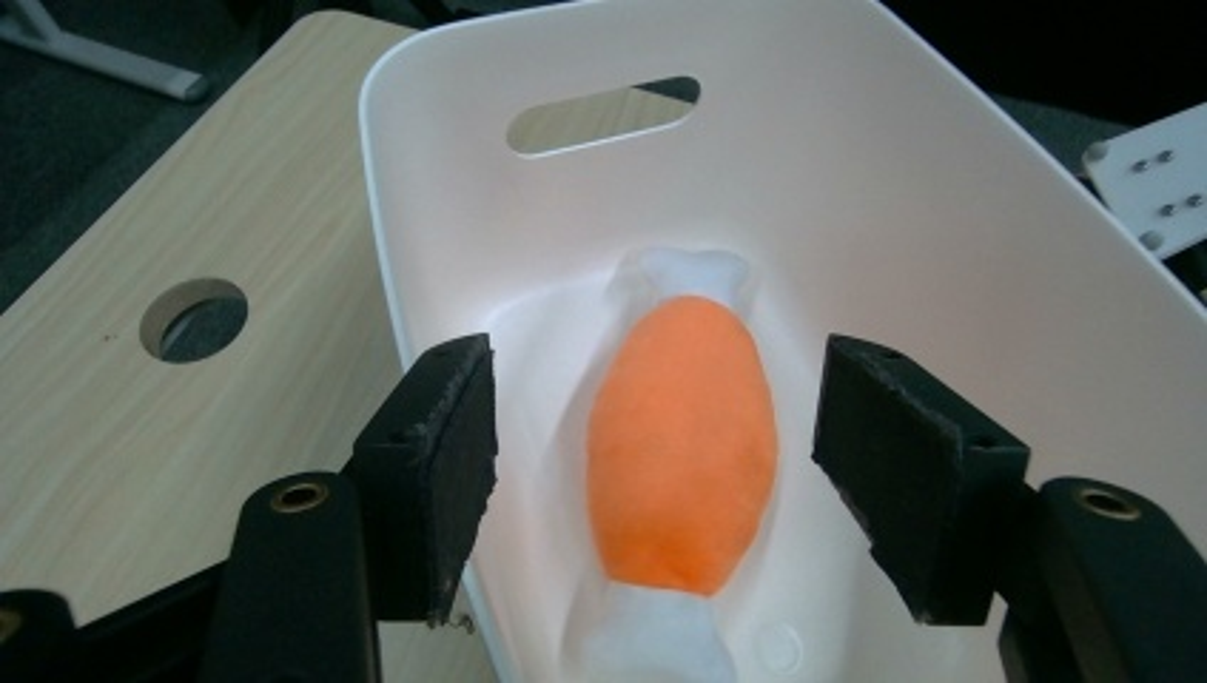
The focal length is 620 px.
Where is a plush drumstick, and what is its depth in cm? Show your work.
Location: (681, 428)
Edge pixels: (587, 465), (775, 467)
Apparent span = √((775 - 587)² + (467 - 465)²) = 188 px
Physical span ≈ 7.3 cm
Distance from the camera = focal length · physical span / apparent span = 620 · 7.3 / 188 = 24.1 cm
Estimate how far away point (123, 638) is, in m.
0.06
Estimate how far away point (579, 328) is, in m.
0.31
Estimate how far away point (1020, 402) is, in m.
0.21
